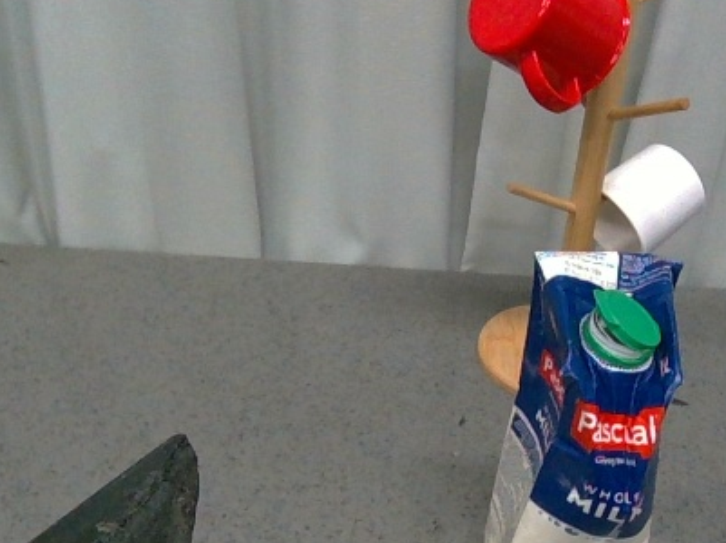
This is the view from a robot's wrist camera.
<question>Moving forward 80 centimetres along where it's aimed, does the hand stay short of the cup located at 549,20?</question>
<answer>No.</answer>
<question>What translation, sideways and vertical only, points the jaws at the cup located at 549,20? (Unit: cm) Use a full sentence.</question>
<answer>Getting the TCP in line with the cup located at 549,20 takes 5.8 centimetres right and 1.7 centimetres up.</answer>
